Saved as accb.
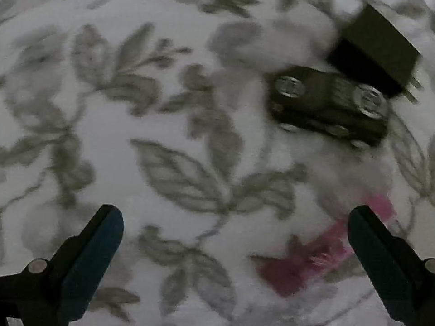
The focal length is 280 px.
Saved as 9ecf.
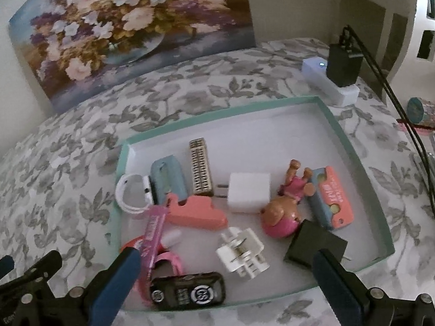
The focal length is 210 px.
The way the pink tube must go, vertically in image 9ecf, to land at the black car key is down.
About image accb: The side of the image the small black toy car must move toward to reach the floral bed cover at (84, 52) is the left.
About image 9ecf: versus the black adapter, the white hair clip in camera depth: closer
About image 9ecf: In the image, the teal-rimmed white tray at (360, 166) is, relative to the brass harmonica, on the right.
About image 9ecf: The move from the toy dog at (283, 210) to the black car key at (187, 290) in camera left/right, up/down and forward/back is 8.3 cm left, 6.9 cm down and 1.4 cm back.
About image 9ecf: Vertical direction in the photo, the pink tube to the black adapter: up.
